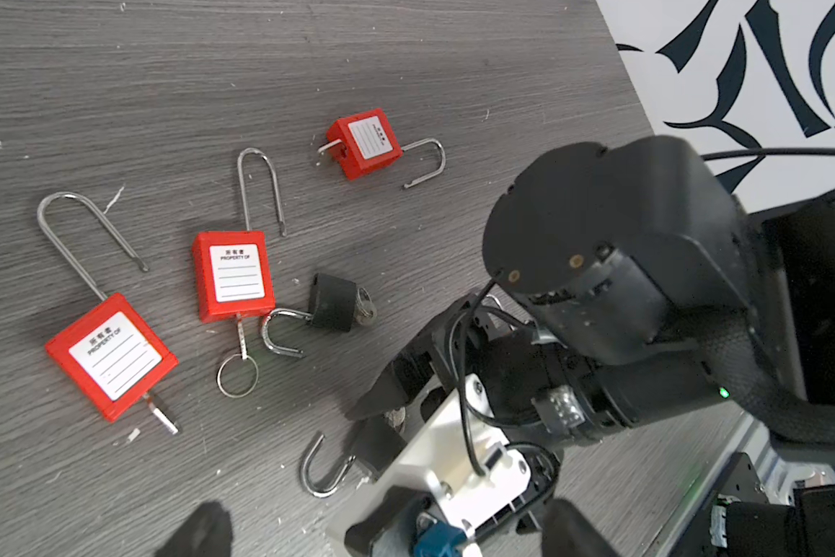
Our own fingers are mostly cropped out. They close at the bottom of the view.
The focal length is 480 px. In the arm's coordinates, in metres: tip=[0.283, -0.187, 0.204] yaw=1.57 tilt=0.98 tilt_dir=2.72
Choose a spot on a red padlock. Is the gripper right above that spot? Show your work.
Red padlock: pixel (109, 351)
Going straight down, the gripper lands at: (179, 497)
Offset right in the image ≈ -0.045 m
Offset up in the image ≈ 0.062 m
Image right, in the arm's axes = (cos(yaw), sin(yaw)) = (cos(1.57), sin(1.57)) = (0.001, 1.000)
Image up, in the arm's axes = (-sin(yaw), cos(yaw)) = (-1.000, 0.001)
Move = offset right × image right + offset up × image up = -0.045 × (0.001, 1.000) + 0.062 × (-1.000, 0.001) = (-0.062, -0.045) m
Goal = tip + move = (0.283, -0.187) + (-0.062, -0.045) = (0.221, -0.232) m
Distance to move = √((-0.062)² + (-0.045)²) = 0.077 m
Lined up (within 0.02 m)? 0.077 ≥ 0.02, so no
